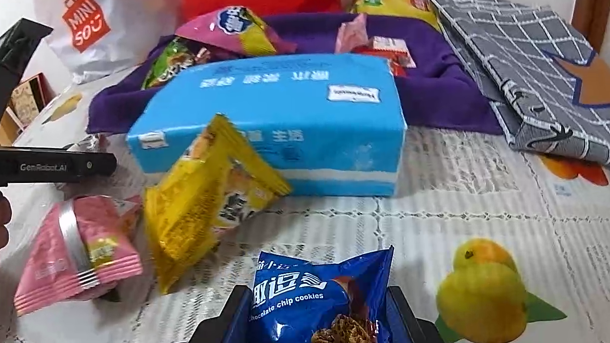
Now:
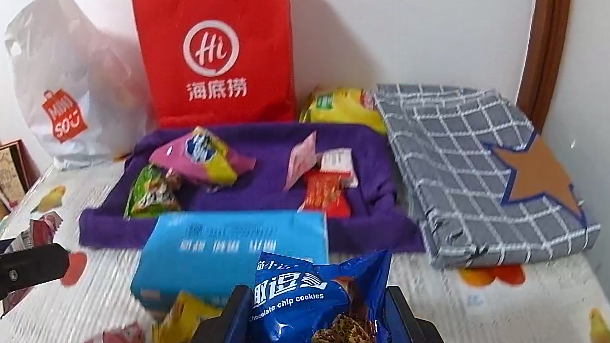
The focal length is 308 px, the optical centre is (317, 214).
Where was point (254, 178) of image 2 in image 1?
hidden
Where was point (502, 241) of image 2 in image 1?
[584, 130]
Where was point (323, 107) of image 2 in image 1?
[372, 3]
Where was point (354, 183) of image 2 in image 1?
[412, 64]
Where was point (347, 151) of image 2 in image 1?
[401, 40]
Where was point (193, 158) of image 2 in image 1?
[226, 29]
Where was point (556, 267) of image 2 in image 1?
out of view
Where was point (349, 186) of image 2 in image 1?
[407, 65]
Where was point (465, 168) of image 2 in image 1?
[530, 66]
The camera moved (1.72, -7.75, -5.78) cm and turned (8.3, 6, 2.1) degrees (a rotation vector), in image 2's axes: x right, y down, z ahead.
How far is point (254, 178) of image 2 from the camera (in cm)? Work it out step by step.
In image 1: hidden, so can't triangulate
Depth ≈ 38.5 cm
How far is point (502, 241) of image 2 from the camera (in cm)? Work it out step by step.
In image 1: (584, 130)
Lens distortion: too large to triangulate
Depth ≈ 26.8 cm
